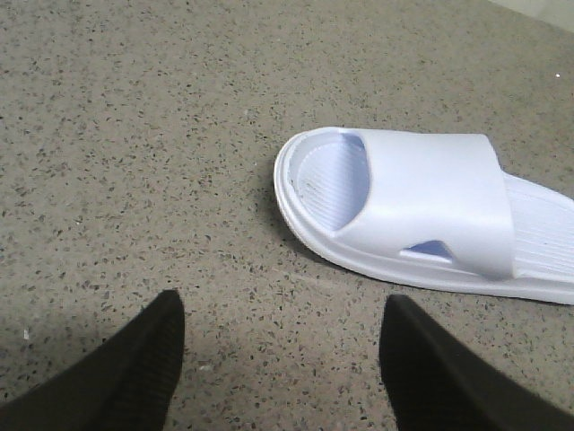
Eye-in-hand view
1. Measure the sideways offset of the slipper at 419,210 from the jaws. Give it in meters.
Right: 0.071 m
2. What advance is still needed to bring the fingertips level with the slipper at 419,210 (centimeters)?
Roughly 11.6 cm
